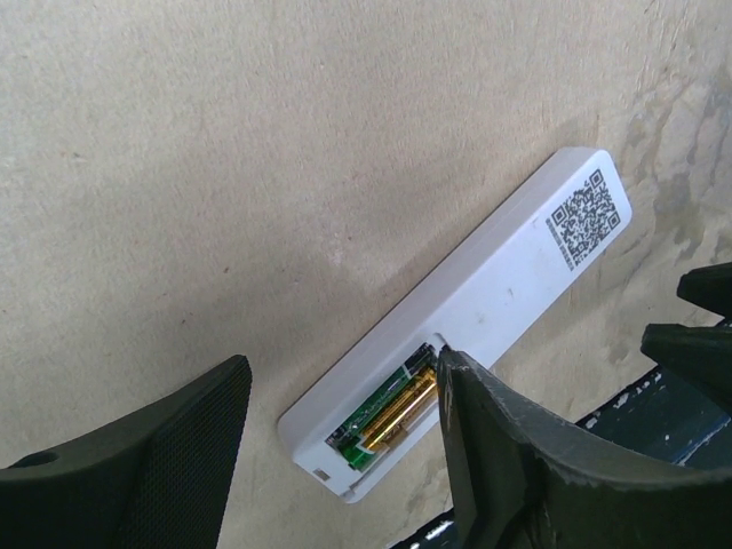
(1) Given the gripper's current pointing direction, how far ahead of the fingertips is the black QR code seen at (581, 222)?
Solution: 4.9cm
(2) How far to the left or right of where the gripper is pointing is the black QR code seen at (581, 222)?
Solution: right: 8.1cm
